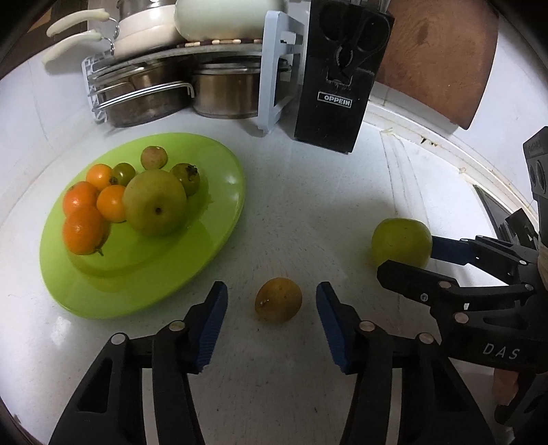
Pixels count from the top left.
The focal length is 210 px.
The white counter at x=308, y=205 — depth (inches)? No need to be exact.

7 inches

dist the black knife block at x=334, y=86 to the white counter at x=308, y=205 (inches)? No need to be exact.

6 inches

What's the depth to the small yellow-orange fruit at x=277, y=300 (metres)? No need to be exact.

0.11 metres

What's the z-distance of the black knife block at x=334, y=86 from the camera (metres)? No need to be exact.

0.20 metres

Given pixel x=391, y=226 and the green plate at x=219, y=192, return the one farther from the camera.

the green plate at x=219, y=192

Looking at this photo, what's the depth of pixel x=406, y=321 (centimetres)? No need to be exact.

13 centimetres

